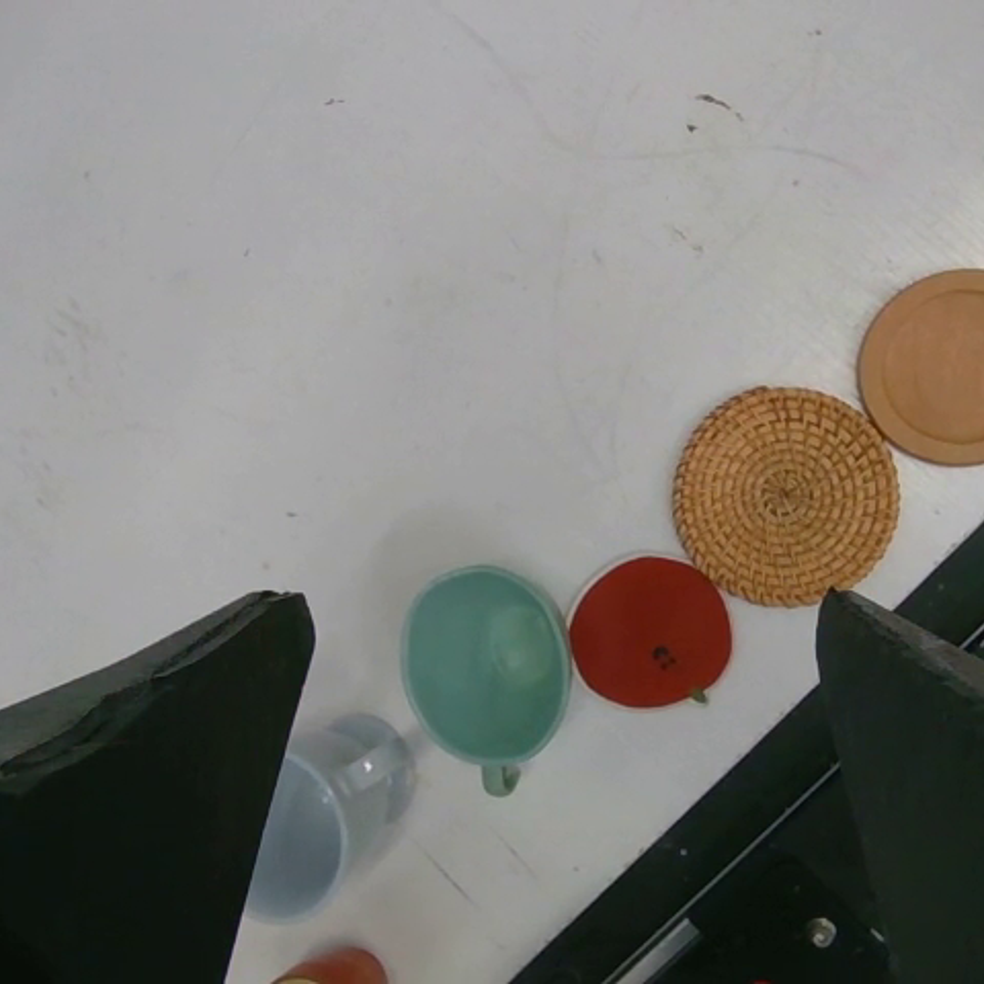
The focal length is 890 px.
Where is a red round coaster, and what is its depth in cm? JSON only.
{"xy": [652, 640], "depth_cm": 46.0}
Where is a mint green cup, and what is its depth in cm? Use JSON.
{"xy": [484, 630], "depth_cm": 47.4}
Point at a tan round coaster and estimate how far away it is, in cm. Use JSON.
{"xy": [786, 476], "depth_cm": 43.4}
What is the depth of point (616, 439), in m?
0.464
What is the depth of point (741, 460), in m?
0.440
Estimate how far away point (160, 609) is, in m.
0.553
